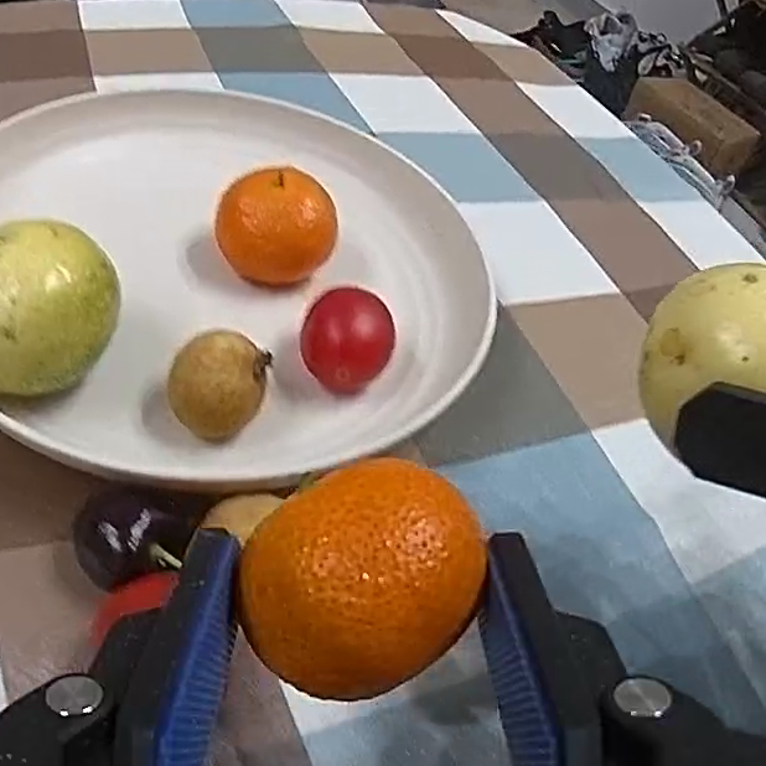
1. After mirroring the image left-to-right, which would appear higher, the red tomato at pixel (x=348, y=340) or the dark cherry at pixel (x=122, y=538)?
the red tomato
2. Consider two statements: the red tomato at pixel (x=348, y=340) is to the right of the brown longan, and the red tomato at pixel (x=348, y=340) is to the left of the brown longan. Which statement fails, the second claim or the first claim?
the second claim
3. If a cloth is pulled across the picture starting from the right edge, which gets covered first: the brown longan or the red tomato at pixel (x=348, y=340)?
the red tomato
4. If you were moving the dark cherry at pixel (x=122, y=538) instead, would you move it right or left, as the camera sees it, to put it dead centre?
right
